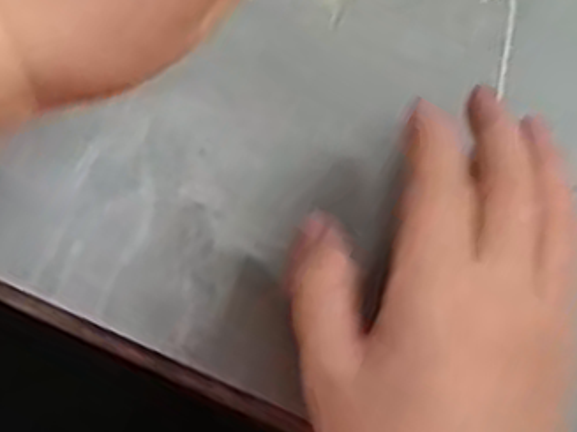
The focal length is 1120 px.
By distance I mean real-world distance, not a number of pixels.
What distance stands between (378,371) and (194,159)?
119mm

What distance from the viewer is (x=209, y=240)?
0.408 m

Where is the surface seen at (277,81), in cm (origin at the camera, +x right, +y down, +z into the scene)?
(-0.4, -5.1, 42.2)

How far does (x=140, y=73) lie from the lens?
330mm

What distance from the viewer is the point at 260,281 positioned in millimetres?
406

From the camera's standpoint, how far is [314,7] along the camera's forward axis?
1.412 ft

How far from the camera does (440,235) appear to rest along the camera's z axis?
344 millimetres

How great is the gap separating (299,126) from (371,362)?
113 mm

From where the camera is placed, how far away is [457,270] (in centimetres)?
34.1

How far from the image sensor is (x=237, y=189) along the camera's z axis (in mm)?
413

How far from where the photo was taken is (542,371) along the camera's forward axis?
1.132ft

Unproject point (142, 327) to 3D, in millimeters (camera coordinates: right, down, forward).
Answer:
(-52, 39, 399)

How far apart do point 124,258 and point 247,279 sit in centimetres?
4.5

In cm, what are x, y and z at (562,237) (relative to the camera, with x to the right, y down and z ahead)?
(8.7, 0.6, 36.9)

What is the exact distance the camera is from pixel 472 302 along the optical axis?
338 mm
